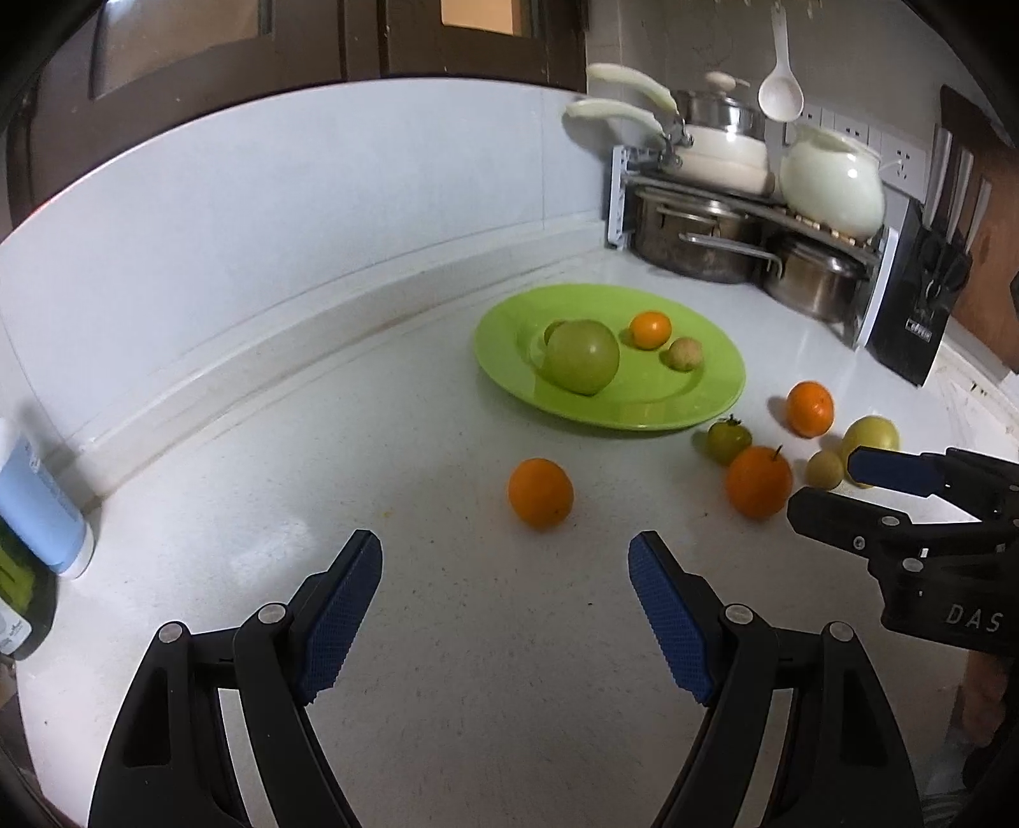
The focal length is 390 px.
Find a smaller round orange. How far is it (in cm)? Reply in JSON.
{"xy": [540, 492], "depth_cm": 18.0}
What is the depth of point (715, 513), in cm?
19.3
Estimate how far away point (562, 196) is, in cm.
45.5
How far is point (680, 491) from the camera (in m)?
0.21
